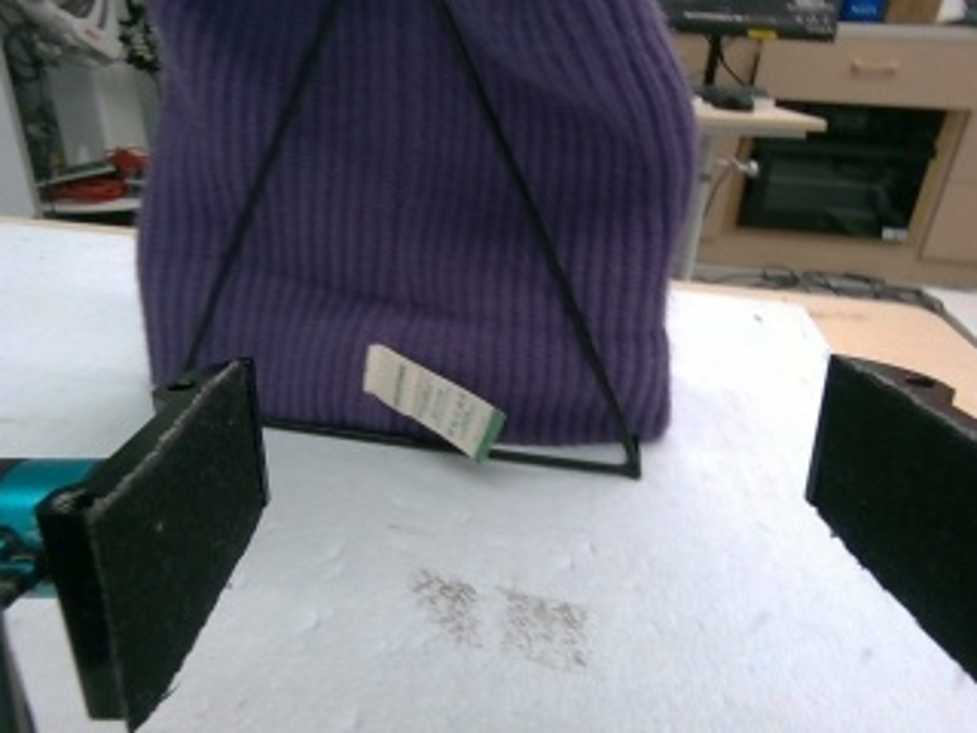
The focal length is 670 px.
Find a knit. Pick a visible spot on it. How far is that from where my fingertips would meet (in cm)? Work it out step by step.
Where the fingertips would meet: pixel (520, 403), depth ≈ 11.2 cm
Knit: pixel (416, 184), depth ≈ 22.9 cm
Ahead = object depth − fingertip depth = 22.9 − 11.2 = 11.7 cm
Right of the fingertips ≈ -2.6 cm
Down from the fingertips ≈ -6.9 cm
Straight-line distance = √(ahead² + right² + down²) = √(11.7² + (-2.6)² + (-6.9)²) = 13.8 cm
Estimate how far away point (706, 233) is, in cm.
250.7
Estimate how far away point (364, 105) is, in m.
0.219
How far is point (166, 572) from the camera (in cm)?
7.3
